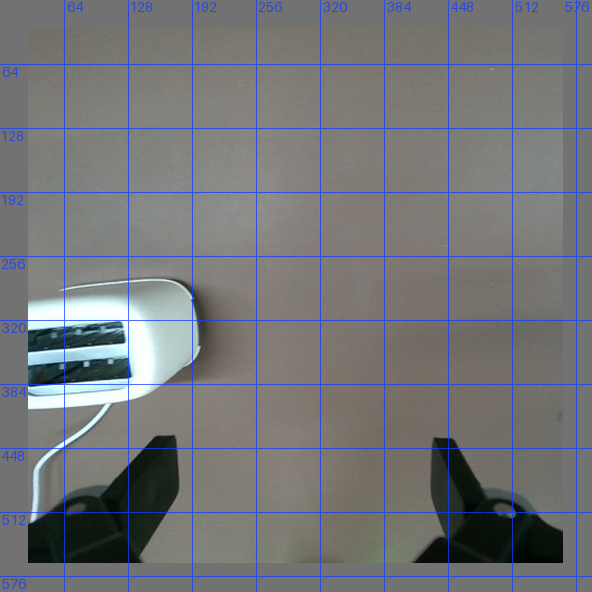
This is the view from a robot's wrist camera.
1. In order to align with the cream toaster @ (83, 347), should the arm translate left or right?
left
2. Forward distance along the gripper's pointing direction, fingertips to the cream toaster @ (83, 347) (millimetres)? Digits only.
342
